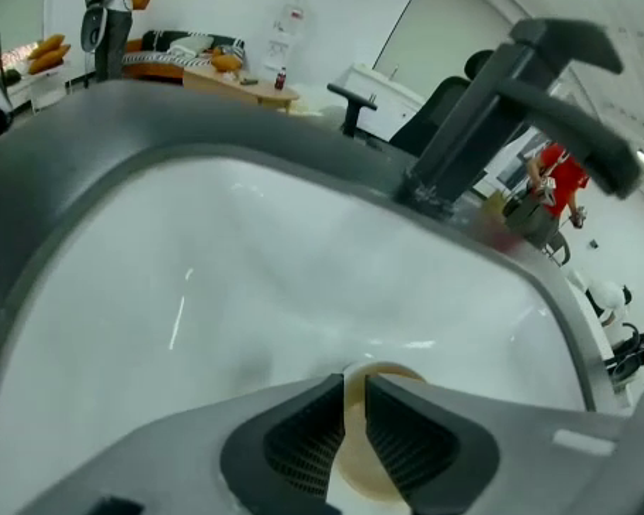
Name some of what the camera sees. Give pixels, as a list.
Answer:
- bowl [363, 464]

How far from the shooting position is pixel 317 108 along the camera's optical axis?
71.45 inches

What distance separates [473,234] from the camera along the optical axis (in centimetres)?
18.4

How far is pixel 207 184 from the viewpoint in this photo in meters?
0.137

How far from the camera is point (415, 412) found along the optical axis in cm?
6.0

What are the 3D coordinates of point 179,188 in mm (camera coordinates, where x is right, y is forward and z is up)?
(-94, 127, 45)

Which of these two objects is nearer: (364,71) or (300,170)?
(300,170)

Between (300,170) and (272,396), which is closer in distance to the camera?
(272,396)

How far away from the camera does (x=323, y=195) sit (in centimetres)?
15.2

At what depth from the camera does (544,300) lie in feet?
0.616

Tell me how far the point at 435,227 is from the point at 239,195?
159 mm

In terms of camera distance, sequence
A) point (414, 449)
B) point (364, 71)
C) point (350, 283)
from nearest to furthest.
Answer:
point (414, 449)
point (350, 283)
point (364, 71)

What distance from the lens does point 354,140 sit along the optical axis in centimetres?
20.4

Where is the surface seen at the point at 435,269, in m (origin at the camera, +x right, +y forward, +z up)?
(0.109, 0.188, -0.011)

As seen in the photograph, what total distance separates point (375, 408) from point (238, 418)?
2.50 inches

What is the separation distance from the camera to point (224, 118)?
0.157 metres

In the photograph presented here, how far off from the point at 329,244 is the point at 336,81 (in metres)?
3.091

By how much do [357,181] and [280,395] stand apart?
0.481ft
